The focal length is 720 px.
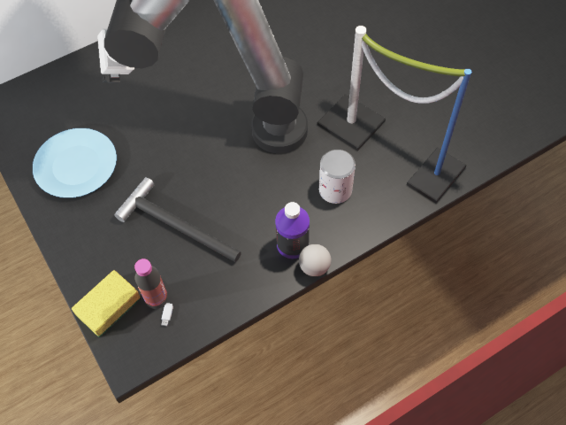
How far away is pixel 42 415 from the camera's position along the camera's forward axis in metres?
2.164

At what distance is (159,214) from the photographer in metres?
1.557

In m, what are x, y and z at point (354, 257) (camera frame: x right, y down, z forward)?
(0.151, 0.095, 1.524)

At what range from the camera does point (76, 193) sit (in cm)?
159.9

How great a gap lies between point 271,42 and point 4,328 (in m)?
1.430

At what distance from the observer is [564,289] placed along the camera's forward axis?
2.340 m

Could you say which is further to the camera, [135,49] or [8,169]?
[8,169]

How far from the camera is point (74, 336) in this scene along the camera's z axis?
2288mm

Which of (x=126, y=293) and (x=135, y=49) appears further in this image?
(x=126, y=293)

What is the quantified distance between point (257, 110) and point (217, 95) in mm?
243

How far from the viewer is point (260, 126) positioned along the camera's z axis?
1.658 metres

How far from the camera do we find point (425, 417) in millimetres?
1289

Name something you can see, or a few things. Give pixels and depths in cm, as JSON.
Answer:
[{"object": "hammer", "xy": [172, 220], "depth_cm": 154.8}, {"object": "can", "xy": [336, 176], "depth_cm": 149.7}]

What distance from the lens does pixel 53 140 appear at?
1673 millimetres

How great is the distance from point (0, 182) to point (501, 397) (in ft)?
6.044

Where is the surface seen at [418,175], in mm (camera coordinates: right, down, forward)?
(304, -82, 1606)

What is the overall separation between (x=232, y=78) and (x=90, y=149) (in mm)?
386

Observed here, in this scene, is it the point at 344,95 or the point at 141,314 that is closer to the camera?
the point at 141,314
